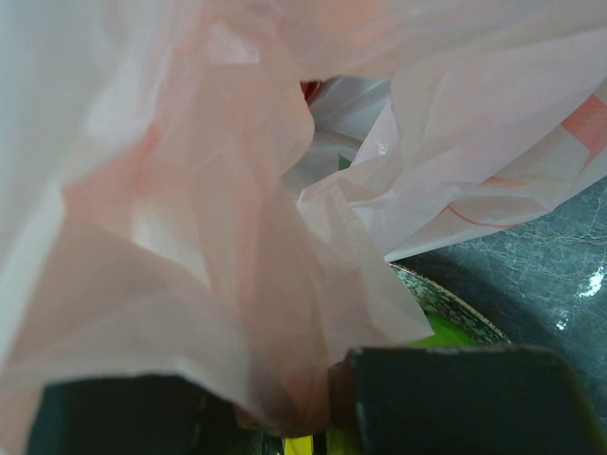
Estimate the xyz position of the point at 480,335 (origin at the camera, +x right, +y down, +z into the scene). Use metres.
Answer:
(0.098, 0.059, 0.203)

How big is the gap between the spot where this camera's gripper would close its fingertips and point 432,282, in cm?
9.4

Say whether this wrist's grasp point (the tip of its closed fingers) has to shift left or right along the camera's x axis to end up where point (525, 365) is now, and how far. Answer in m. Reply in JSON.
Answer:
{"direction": "right", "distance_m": 0.022}

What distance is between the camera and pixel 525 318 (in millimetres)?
200

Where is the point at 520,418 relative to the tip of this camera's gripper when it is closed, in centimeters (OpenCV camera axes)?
(2.0, -0.5, -11.9)

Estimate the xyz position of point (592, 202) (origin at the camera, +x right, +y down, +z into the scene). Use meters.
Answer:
(0.130, -0.012, 0.164)

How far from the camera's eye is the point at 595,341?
18.1 cm

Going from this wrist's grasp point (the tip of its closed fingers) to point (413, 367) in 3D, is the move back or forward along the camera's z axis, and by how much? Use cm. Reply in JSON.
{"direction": "back", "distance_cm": 11.0}

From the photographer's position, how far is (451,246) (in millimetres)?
216

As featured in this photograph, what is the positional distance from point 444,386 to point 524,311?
0.655 feet

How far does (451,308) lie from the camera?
0.206 metres

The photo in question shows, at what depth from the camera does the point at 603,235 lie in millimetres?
165

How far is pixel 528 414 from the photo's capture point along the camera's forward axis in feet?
0.100

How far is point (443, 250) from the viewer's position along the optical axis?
0.220 m

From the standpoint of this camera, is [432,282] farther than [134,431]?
Yes

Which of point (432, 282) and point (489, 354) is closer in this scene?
point (489, 354)

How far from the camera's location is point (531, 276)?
0.628 ft

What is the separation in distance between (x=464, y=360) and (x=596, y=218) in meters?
0.177

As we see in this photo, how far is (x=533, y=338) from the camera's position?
0.201 metres

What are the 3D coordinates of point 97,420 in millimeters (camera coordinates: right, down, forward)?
(-17, 16, 31)

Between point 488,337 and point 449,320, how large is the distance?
0.86 inches

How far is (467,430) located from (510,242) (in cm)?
18.9

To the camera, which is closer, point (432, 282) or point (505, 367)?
point (505, 367)
